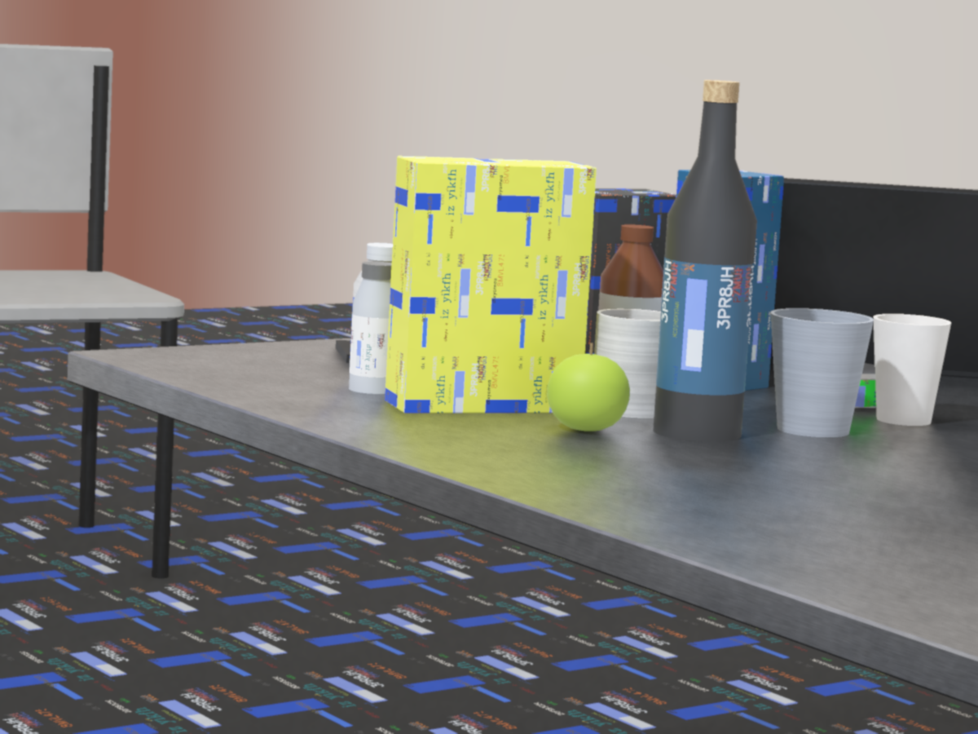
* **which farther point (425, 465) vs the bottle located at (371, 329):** the bottle located at (371, 329)
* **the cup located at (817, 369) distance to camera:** 213 cm
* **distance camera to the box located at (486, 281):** 215 cm
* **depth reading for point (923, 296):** 248 cm
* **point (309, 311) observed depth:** 738 cm
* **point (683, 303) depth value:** 209 cm
